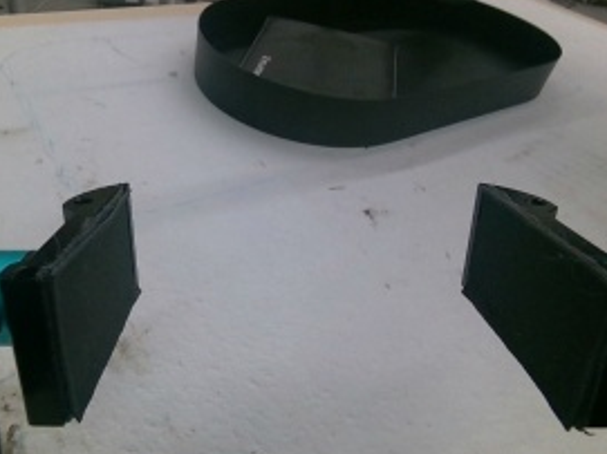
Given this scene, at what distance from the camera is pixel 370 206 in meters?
0.234

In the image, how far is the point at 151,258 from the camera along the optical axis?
7.15 inches

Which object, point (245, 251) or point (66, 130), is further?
point (66, 130)

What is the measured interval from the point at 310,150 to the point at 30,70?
0.169 metres

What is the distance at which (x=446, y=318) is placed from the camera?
0.192 m

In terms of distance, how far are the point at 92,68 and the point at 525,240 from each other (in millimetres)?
270

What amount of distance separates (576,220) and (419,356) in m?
0.139

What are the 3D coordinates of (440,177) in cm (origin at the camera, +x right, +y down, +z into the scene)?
(7.2, -2.6, 26.5)

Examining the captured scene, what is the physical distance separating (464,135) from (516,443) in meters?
0.195

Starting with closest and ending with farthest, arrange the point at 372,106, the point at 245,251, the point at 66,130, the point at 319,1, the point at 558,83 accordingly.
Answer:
the point at 245,251 < the point at 66,130 < the point at 372,106 < the point at 319,1 < the point at 558,83

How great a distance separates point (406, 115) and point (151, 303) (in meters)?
0.177

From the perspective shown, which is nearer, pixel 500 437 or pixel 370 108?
pixel 500 437

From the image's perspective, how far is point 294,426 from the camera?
0.481ft

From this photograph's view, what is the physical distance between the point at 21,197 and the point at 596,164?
32.0 centimetres

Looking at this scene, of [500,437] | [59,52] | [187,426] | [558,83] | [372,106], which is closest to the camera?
[187,426]

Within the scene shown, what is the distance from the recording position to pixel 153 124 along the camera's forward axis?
0.814ft

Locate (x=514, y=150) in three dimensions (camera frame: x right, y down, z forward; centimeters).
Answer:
(12.6, -4.6, 30.4)

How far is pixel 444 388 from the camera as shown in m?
0.169

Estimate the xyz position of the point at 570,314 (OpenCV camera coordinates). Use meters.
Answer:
(0.041, 0.014, 0.080)

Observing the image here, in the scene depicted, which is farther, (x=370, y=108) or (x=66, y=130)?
(x=370, y=108)

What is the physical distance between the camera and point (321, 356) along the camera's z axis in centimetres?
16.7

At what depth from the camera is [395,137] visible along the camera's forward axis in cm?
28.1

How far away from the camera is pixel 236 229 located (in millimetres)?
204
